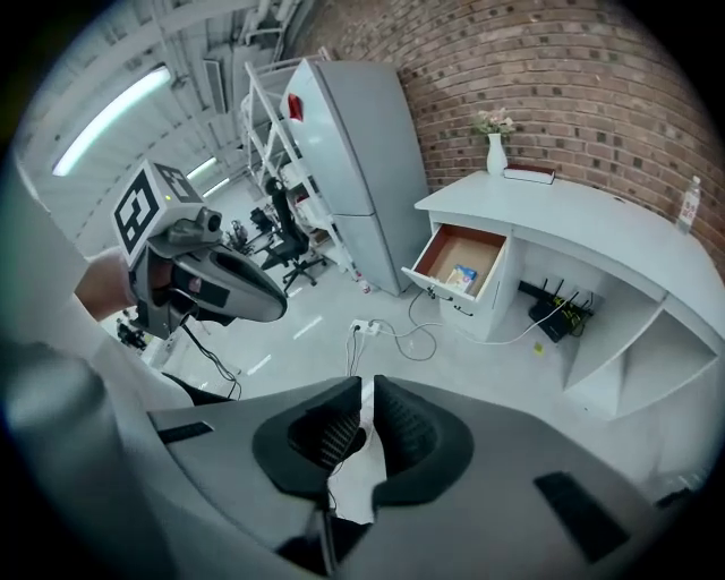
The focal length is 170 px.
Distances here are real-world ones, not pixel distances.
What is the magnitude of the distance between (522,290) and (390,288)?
1.033 m

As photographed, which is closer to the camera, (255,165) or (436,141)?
(436,141)

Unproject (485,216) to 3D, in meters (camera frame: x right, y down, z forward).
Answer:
(0.369, -0.230, 0.447)

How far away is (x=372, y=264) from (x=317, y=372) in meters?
0.926

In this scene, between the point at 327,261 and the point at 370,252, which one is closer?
the point at 370,252

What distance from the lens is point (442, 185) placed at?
3.615 ft

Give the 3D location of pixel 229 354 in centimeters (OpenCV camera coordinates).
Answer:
(-163.0, 75.0, 165.9)

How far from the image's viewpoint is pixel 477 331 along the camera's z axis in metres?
0.902

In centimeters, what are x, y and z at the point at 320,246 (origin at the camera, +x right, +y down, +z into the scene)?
(-66.7, -64.3, 238.1)

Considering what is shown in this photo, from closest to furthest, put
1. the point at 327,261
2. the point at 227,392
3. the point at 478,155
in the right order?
the point at 478,155 → the point at 227,392 → the point at 327,261

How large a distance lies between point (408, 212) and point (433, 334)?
85.2 centimetres

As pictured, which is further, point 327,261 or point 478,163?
point 327,261

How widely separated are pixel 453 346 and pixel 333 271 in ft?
5.144

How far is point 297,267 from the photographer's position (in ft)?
6.624

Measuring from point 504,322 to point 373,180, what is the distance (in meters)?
1.194

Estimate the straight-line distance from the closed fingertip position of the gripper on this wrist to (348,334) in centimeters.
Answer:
125.8

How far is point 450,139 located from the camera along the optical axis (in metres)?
0.821

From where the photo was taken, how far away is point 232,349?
1695mm

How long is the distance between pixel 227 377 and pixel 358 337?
150.5cm

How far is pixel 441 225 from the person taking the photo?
28.47 inches

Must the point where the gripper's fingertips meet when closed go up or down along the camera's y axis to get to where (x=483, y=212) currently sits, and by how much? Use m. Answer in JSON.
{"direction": "up", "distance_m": 0.309}

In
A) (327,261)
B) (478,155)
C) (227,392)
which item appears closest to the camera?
(478,155)

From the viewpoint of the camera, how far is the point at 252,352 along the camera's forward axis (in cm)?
153.9

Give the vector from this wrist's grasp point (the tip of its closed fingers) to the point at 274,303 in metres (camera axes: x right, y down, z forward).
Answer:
(-0.082, -0.041, 0.048)

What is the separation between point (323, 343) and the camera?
1339 mm

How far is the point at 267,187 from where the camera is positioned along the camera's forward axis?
142.8cm

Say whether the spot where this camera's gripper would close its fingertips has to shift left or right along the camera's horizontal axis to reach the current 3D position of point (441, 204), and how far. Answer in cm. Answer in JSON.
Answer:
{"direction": "right", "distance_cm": 29.6}
